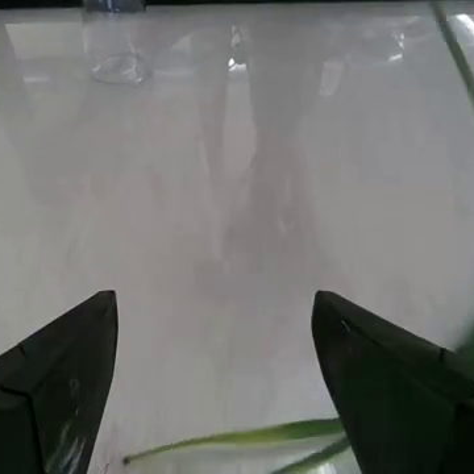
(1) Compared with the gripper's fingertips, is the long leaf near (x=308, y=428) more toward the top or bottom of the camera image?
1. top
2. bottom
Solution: 2. bottom
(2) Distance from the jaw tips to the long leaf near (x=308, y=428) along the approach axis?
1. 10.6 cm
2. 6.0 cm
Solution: 2. 6.0 cm
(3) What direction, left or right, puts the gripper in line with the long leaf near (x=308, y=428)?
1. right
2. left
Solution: 1. right
